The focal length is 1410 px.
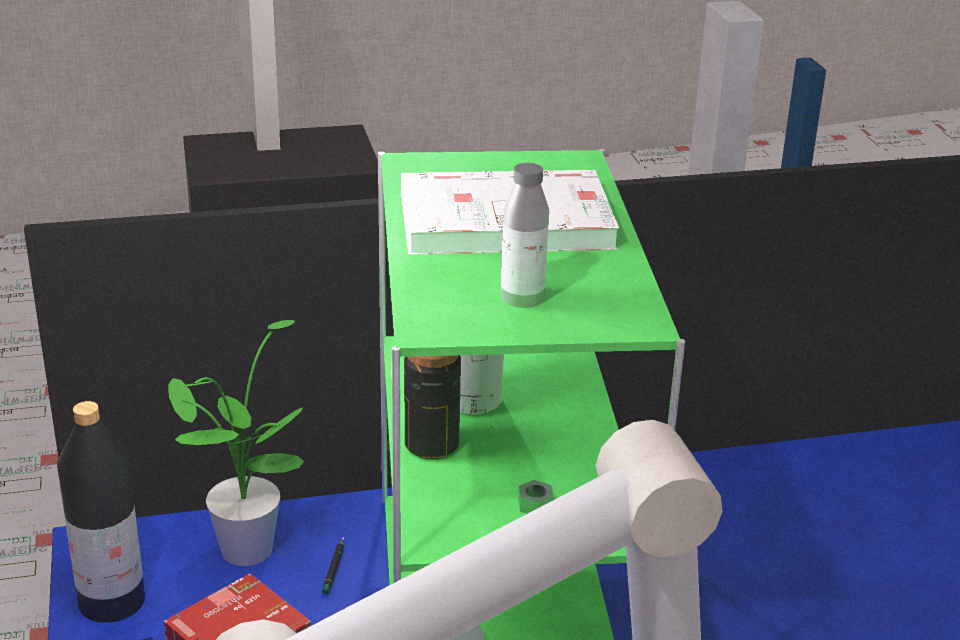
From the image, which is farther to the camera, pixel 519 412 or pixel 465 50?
pixel 465 50

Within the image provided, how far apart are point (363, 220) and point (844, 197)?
83.8 cm

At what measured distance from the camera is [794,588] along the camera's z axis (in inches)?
77.34

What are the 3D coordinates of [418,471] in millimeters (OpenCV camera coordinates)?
(-74, 182, 1697)

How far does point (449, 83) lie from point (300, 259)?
8.986 feet

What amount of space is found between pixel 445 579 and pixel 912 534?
1.055 meters

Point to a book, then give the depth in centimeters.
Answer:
(478, 211), 162.2 centimeters

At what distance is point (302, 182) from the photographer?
2925 mm

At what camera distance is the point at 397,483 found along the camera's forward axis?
1486 mm

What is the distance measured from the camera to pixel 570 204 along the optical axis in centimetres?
164.5

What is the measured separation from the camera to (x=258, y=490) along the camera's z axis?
6.489 ft

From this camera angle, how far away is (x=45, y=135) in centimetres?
446.8

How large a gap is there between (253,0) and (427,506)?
5.107ft

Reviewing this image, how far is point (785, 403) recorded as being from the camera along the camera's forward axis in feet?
8.648

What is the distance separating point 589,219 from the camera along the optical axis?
1611 mm

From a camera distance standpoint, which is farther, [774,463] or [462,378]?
[774,463]

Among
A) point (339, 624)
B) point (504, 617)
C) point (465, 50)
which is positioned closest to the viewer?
point (339, 624)

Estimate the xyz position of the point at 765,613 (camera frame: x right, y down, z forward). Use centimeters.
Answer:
(38.8, 39.9, 191.8)

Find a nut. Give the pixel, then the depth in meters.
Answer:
[534,495], 1.653 meters
